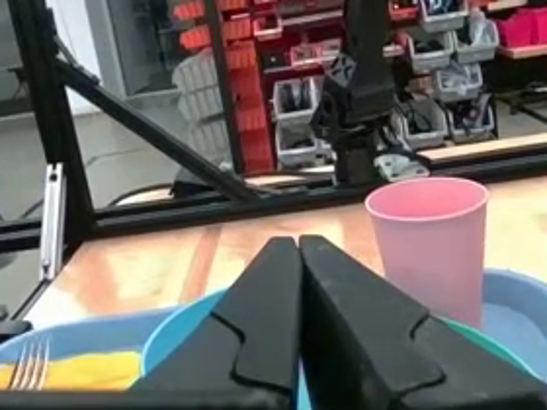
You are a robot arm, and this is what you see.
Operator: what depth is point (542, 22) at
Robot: 2311 millimetres
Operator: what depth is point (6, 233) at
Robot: 834 millimetres
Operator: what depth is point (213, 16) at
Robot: 2513 millimetres
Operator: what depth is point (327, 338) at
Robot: 84 millimetres
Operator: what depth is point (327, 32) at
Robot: 2473 millimetres
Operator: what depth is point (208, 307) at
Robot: 406 millimetres
